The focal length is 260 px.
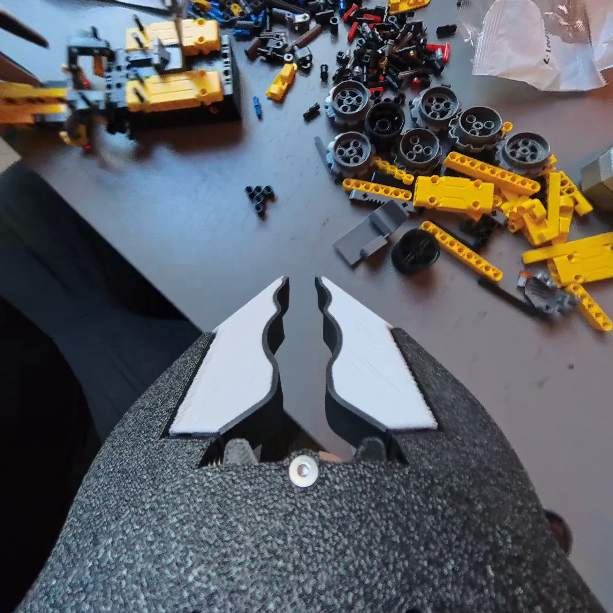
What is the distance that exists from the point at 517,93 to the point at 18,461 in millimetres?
513

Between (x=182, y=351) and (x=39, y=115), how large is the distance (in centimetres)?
24.3

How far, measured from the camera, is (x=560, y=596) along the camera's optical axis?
0.04 m

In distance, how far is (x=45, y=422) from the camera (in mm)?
234

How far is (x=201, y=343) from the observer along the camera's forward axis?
9.0 cm

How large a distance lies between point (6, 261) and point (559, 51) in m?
0.57

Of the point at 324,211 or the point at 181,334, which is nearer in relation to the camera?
the point at 324,211

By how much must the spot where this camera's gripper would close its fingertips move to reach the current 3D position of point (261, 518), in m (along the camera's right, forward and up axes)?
(-0.007, -0.108, -0.051)

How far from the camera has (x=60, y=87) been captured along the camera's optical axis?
22.6cm

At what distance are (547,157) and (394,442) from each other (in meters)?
0.25

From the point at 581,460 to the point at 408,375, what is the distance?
217 mm

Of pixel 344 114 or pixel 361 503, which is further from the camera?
pixel 344 114

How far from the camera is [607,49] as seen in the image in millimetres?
196

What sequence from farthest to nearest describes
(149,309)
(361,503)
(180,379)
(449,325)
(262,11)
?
(149,309), (262,11), (449,325), (180,379), (361,503)

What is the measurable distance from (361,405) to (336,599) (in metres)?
0.04

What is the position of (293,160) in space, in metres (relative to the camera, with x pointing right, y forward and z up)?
(-0.011, 0.222, 0.127)

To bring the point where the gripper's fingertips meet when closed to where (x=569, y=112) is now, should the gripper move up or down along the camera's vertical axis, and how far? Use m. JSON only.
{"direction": "up", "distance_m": 0.147}

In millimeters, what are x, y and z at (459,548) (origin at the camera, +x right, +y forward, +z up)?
(25, 42, -39)

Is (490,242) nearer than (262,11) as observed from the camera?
Yes

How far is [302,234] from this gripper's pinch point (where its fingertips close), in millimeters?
77

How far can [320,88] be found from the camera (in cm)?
22.9

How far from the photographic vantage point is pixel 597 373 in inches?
7.50

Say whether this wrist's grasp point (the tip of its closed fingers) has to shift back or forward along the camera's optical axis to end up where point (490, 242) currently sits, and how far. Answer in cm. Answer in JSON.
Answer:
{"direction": "forward", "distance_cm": 5.3}

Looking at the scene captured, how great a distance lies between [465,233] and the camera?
0.678 ft

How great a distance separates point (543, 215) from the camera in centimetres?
19.1

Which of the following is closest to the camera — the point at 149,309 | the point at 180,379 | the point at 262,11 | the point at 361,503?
the point at 361,503

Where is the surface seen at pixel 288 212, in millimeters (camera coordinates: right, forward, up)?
(-15, 218, 80)
